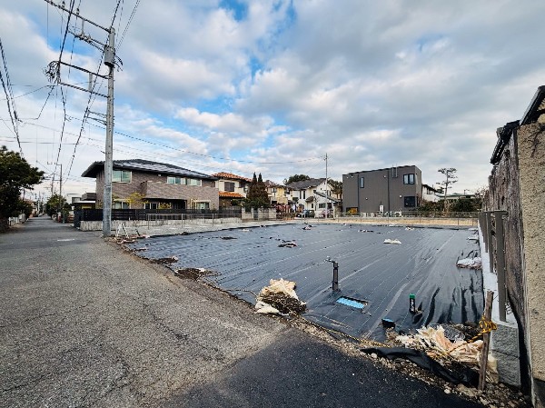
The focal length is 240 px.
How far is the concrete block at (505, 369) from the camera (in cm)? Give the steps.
Opposite edges: (492, 351), (519, 386)
Real span ≈ 40.4 cm
Span in pixels = √((519 - 492)² + (386 - 351)²) = 44 px
Distance from the camera = focal length · real span / span in pixels = 240 · 40.4 / 44 = 220.4 cm
